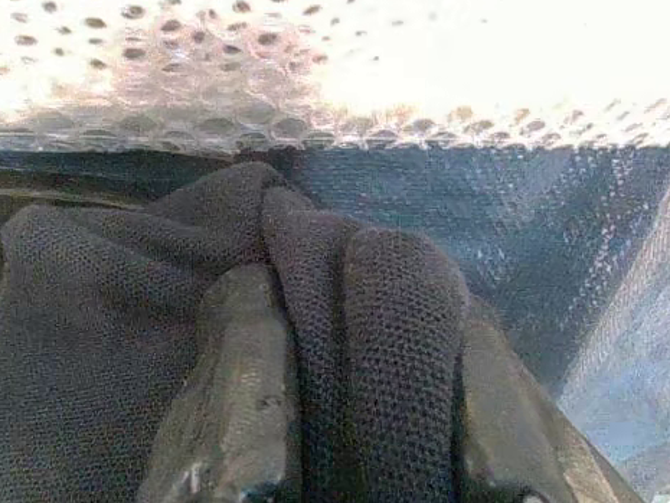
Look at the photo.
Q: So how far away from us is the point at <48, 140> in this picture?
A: 12.0 centimetres
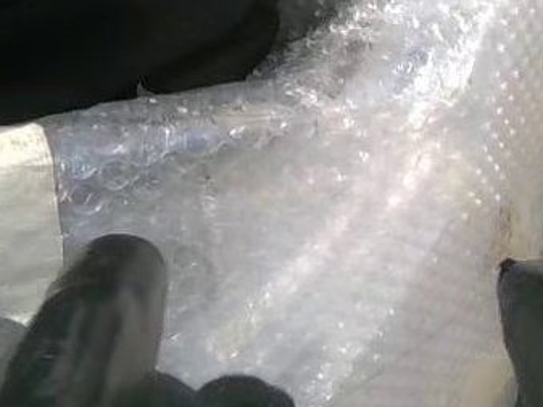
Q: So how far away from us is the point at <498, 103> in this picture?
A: 26.8 centimetres
